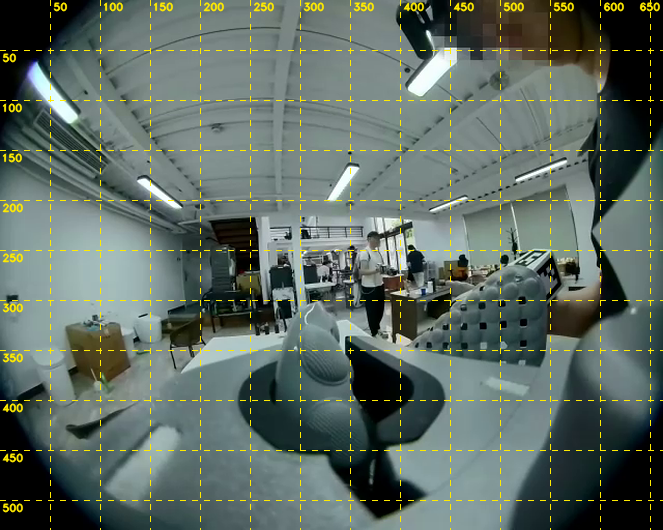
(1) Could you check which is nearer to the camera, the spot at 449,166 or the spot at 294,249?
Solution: The spot at 449,166, I think.
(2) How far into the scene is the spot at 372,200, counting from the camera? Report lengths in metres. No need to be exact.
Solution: The camera is 3.9 meters from the spot at 372,200.
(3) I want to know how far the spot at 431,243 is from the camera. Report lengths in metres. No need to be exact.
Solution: About 5.5 meters.
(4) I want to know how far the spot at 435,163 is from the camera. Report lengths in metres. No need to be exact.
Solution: The spot at 435,163 sits about 2.2 meters away.
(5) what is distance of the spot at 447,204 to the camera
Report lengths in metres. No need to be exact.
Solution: 3.4 meters, roughly.
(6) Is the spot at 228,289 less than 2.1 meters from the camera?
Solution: no
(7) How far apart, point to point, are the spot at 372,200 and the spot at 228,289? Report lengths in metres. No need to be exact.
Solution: Around 4.3 meters.
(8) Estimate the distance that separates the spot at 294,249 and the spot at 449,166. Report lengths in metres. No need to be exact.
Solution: Around 3.7 meters.
